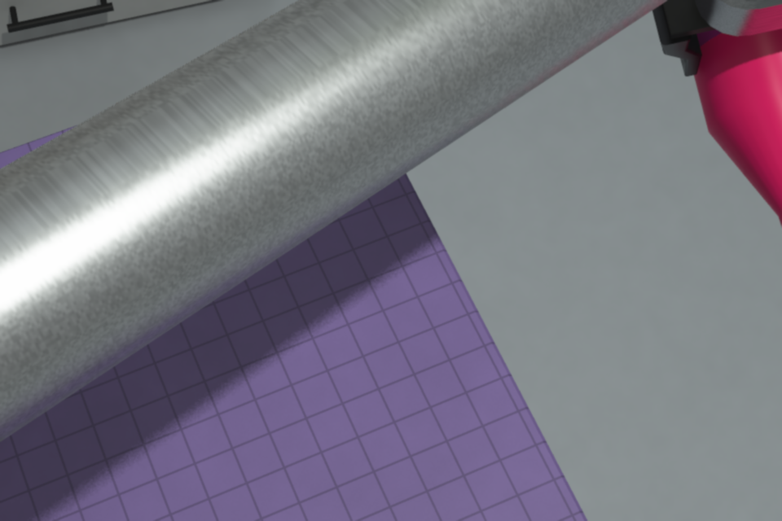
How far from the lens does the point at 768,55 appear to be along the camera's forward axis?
2.269 ft

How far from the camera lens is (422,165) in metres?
1.80

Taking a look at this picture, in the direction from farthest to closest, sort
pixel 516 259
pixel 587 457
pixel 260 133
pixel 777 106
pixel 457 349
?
pixel 516 259, pixel 587 457, pixel 457 349, pixel 777 106, pixel 260 133

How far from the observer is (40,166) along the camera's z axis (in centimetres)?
33.3

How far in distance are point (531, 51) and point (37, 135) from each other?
4.971 ft

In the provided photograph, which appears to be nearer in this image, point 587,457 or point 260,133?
point 260,133

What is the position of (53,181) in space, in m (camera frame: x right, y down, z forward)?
(-0.076, -0.018, 0.329)

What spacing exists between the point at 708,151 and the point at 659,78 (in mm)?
120

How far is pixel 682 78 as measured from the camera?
186.1cm

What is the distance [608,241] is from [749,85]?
3.483 feet

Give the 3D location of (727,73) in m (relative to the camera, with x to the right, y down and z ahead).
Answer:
(0.161, -0.089, 0.703)

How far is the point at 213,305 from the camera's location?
0.77 m

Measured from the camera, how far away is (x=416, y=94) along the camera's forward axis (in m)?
0.37

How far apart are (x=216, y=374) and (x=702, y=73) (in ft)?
0.94

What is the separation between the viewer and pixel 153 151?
336mm

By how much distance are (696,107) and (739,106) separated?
3.834ft

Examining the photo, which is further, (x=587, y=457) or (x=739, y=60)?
(x=587, y=457)

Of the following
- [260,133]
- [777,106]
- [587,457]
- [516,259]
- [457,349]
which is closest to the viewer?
[260,133]

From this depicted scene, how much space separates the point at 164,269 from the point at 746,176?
44.8cm

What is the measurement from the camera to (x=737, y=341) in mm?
1688

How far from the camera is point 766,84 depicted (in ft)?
2.26

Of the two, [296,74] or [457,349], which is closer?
[296,74]

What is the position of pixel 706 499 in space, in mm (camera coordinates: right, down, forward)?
(343, 260, 1598)
